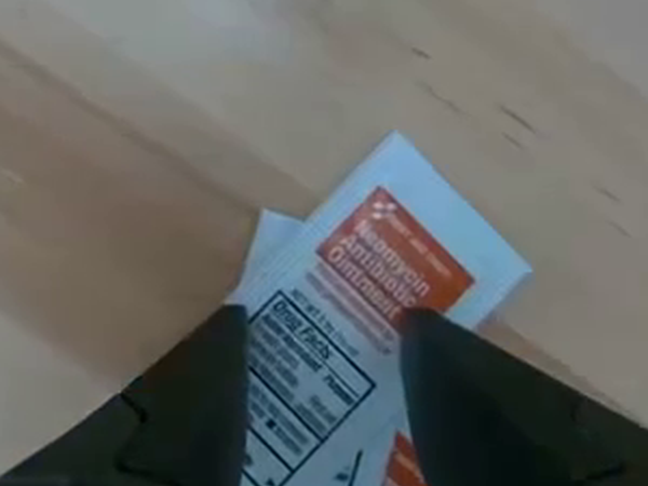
The direct distance between the surface at [487, 5] and the surface at [117, 210] works out to 7 centimetres.
Between the surface at [72, 44] and the surface at [39, 301], the distance is 4 centimetres.
Along the camera's viewing axis, the surface at [72, 44] is 11 centimetres out.
The range from the camera to the surface at [163, 113] is 11 centimetres.
From the lens, the surface at [521, 48] is about 12 centimetres away.
The surface at [189, 173] lies at a distance from the surface at [163, 113] of about 1 centimetre.
The surface at [39, 301] appears at a camera distance of 11 centimetres.
